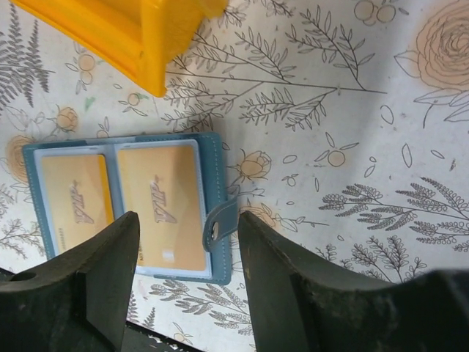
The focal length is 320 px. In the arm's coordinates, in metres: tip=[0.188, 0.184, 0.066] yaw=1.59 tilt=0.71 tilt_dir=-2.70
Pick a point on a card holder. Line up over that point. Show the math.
Card holder: pixel (198, 204)
Where the gripper would land: (218, 189)
Gap right in the image: about -0.012 m
Gap up in the image: about -0.011 m
Image right, in the arm's axes = (cos(yaw), sin(yaw)) = (cos(1.59), sin(1.59)) = (-0.019, 1.000)
Image up, in the arm's axes = (-sin(yaw), cos(yaw)) = (-1.000, -0.019)
Move = gap right * image right + gap up * image up = -0.012 * (-0.019, 1.000) + (-0.011) * (-1.000, -0.019) = (0.011, -0.012) m
New position = tip + move = (0.188, 0.184) + (0.011, -0.012) = (0.199, 0.172) m
Length of the move = sqrt(0.011^2 + (-0.012)^2) = 0.016 m
Lined up before the move (within 0.02 m)? 0.016 < 0.02, so yes
